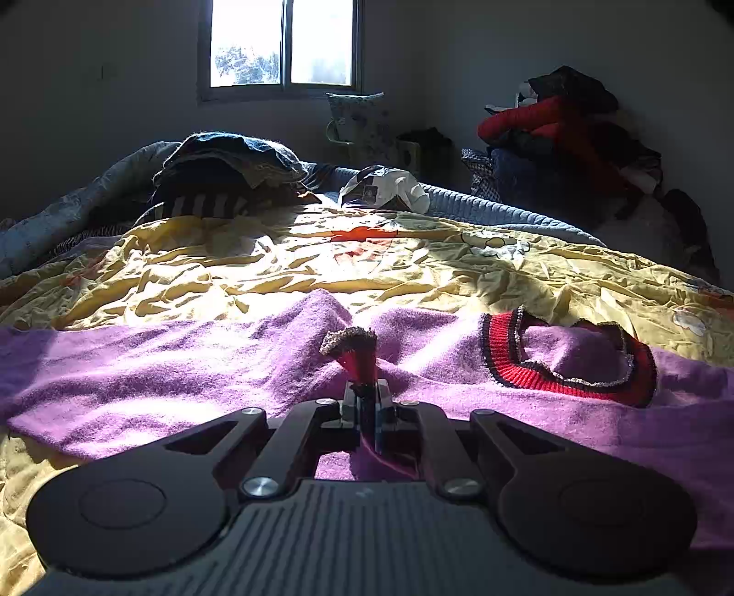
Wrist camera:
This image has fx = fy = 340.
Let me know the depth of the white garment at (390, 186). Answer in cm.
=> 66 centimeters or so.
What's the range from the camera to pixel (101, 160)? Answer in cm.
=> 134 centimeters from the camera.
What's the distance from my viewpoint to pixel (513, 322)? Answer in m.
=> About 0.25 meters.
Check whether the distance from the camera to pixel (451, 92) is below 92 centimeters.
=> No.
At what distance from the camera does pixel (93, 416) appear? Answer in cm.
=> That's 16 centimeters.
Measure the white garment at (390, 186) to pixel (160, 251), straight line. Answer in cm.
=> Around 45 centimeters.
